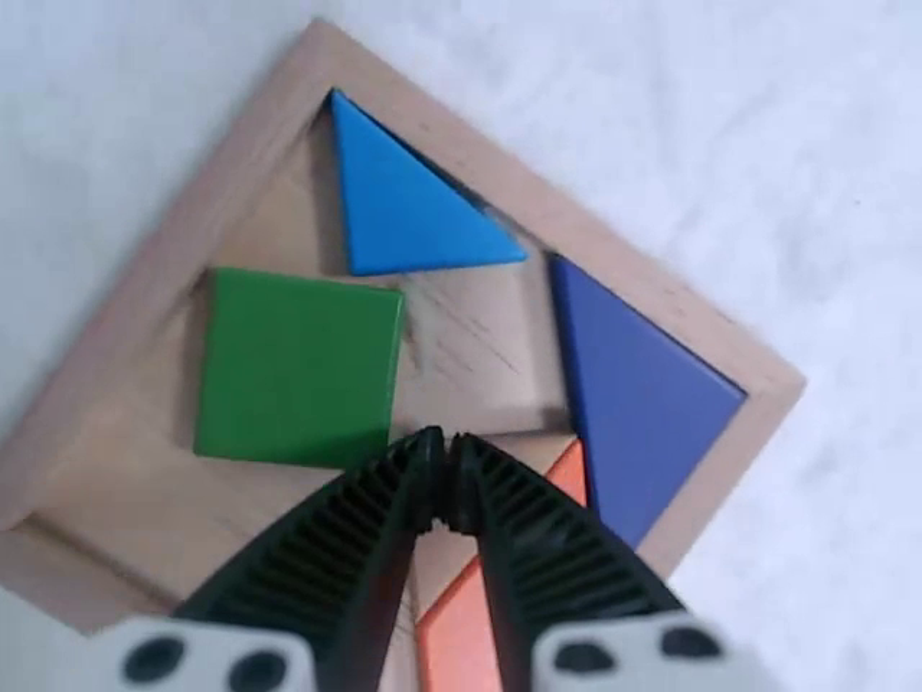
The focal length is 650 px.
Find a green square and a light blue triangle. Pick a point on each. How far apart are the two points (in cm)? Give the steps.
Green square: at (298, 369), depth ≈ 12.8 cm
Light blue triangle: at (401, 202), depth ≈ 12.7 cm
Gap across the image ≈ 3.8 cm
Depth gap = 12.8 - 12.7 = 0.1 cm
Distance = sqrt(gap across the image^2 + depth gap^2) = sqrt(3.8^2 + 0.1^2) = 3.8 cm
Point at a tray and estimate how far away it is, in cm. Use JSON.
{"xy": [175, 238], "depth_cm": 13.0}
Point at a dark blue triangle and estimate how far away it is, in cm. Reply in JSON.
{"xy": [634, 394], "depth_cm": 13.2}
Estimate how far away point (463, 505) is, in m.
0.11
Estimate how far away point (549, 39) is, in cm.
13.2
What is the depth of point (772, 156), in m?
0.14
